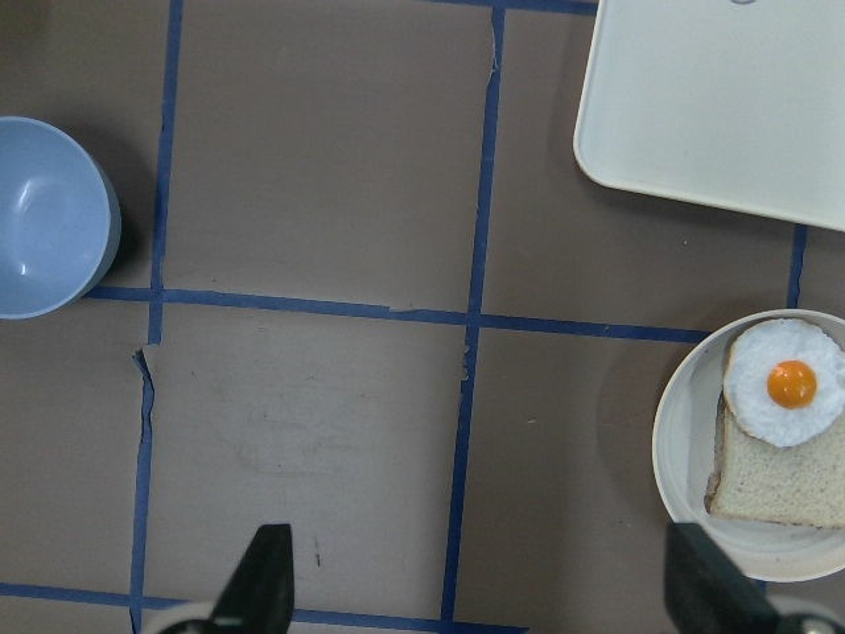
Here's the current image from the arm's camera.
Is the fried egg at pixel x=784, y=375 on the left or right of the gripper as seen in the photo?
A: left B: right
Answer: B
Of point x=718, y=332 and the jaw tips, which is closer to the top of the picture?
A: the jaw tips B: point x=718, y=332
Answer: B
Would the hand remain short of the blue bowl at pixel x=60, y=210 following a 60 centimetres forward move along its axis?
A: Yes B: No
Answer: B
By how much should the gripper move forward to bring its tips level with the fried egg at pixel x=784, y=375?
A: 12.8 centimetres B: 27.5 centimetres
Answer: B
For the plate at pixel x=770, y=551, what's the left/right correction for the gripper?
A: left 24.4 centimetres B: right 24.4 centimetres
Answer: B
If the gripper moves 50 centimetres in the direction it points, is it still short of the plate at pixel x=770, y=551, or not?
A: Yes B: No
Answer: B
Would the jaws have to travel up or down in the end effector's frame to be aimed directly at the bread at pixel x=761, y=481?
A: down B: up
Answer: A
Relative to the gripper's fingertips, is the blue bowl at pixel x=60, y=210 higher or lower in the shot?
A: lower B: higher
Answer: B
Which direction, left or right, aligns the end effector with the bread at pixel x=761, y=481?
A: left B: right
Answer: B
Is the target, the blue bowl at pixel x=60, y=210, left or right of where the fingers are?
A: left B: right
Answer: A
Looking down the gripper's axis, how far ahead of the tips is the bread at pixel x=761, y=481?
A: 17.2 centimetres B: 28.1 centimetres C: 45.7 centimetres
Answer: B
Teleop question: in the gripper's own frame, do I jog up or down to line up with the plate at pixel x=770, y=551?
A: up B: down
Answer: B
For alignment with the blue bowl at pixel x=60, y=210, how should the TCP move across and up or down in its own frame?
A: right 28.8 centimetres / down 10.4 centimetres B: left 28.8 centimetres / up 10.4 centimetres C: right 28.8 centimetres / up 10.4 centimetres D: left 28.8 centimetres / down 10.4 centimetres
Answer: B
